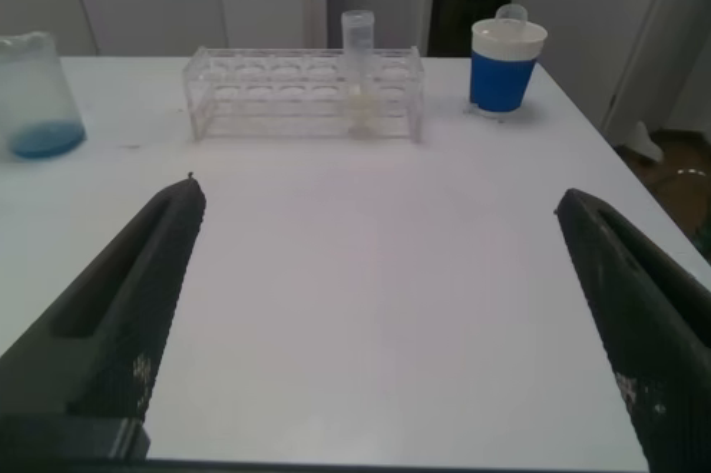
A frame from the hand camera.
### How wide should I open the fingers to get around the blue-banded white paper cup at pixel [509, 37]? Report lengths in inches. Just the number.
2.5

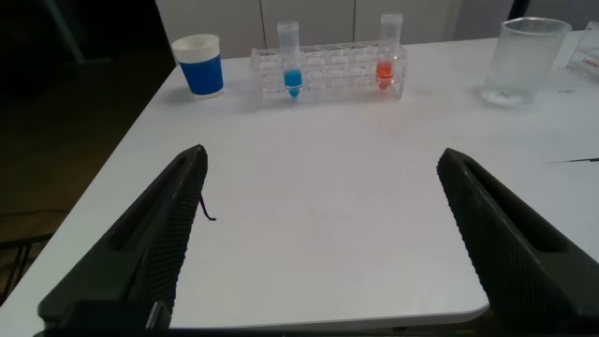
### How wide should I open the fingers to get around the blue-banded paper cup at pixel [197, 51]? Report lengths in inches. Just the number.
2.5

